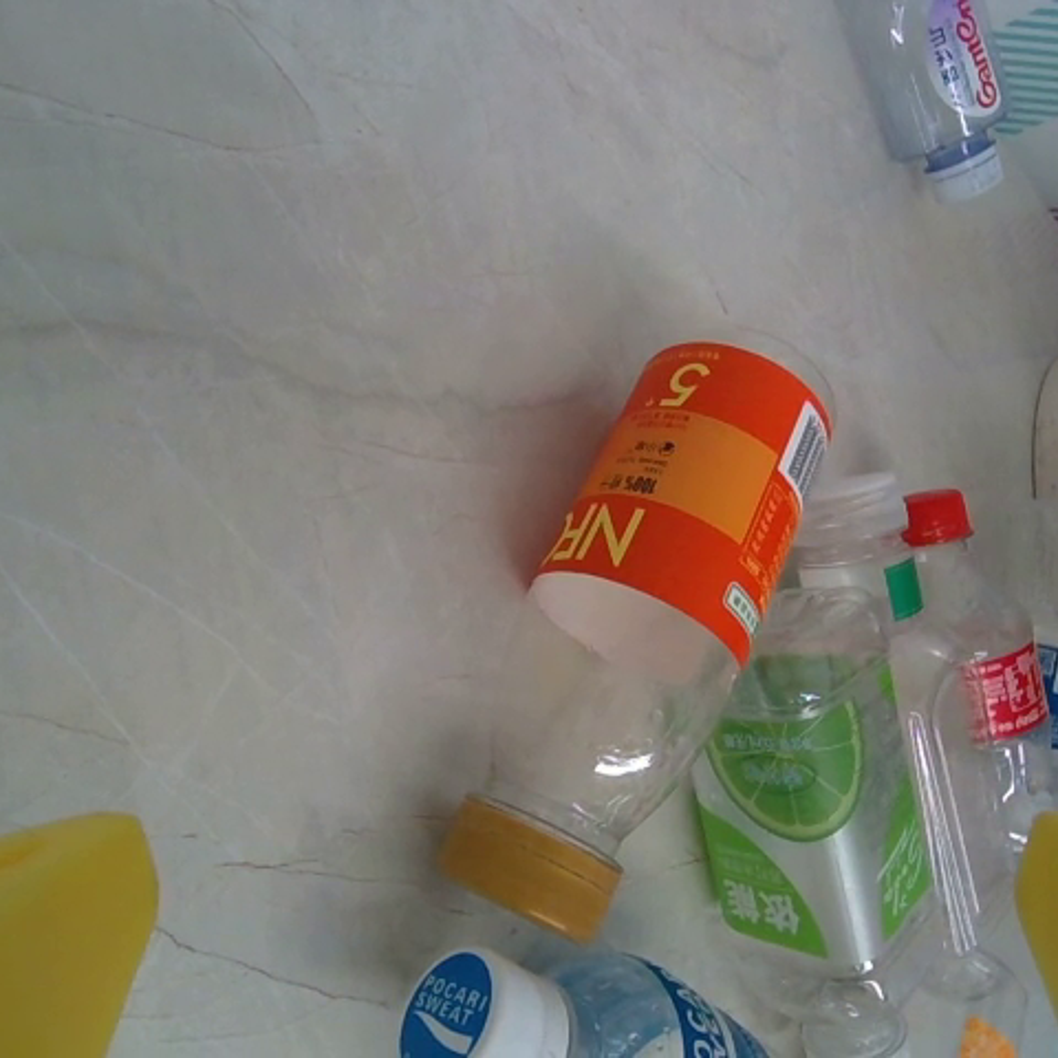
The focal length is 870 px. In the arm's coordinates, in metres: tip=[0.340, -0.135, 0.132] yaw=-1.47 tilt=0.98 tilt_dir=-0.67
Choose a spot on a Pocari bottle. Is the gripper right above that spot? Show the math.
Pocari bottle: at (525, 1019)
Where the gripper would land: (174, 787)
Error right in the picture ~ 0.053 m
Error up in the picture ~ -0.046 m
Picture right, in the arm's axes = (cos(yaw), sin(yaw)) = (cos(-1.47), sin(-1.47)) = (0.101, -0.995)
Picture up, in the arm's axes = (-sin(yaw), cos(yaw)) = (0.995, 0.101)
Move = error right * picture right + error up * picture up = 0.053 * (0.101, -0.995) + (-0.046) * (0.995, 0.101) = (-0.040, -0.057) m
Target = tip + move = (0.340, -0.135) + (-0.040, -0.057) = (0.300, -0.192) m
Length of the move = sqrt((-0.040)**2 + (-0.057)**2) = 0.070 m
Lined up (within 0.02 m)? 0.070 >= 0.02, so no
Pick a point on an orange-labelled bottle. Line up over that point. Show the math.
Orange-labelled bottle: at (691, 508)
Where the gripper would land: (174, 787)
Error right in the picture ~ 0.095 m
Error up in the picture ~ 0.061 m
Picture right, in the arm's axes = (cos(yaw), sin(yaw)) = (cos(-1.47), sin(-1.47)) = (0.101, -0.995)
Picture up, in the arm's axes = (-sin(yaw), cos(yaw)) = (0.995, 0.101)
Move = error right * picture right + error up * picture up = 0.095 * (0.101, -0.995) + 0.061 * (0.995, 0.101) = (0.070, -0.088) m
Target = tip + move = (0.340, -0.135) + (0.070, -0.088) = (0.410, -0.223) m
Length of the move = sqrt(0.070**2 + (-0.088)**2) = 0.112 m
Lined up to begin with (within 0.02 m)? 0.112 >= 0.02, so no
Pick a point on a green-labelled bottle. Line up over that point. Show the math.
Green-labelled bottle: at (823, 816)
Where the gripper would land: (174, 787)
Error right in the picture ~ 0.153 m
Error up in the picture ~ -0.016 m
Picture right, in the arm's axes = (cos(yaw), sin(yaw)) = (cos(-1.47), sin(-1.47)) = (0.101, -0.995)
Picture up, in the arm's axes = (-sin(yaw), cos(yaw)) = (0.995, 0.101)
Move = error right * picture right + error up * picture up = 0.153 * (0.101, -0.995) + (-0.016) * (0.995, 0.101) = (0.000, -0.154) m
Target = tip + move = (0.340, -0.135) + (0.000, -0.154) = (0.340, -0.289) m
Length of the move = sqrt(0.000**2 + (-0.154)**2) = 0.154 m
Lined up to begin with (within 0.02 m)? 0.154 >= 0.02, so no
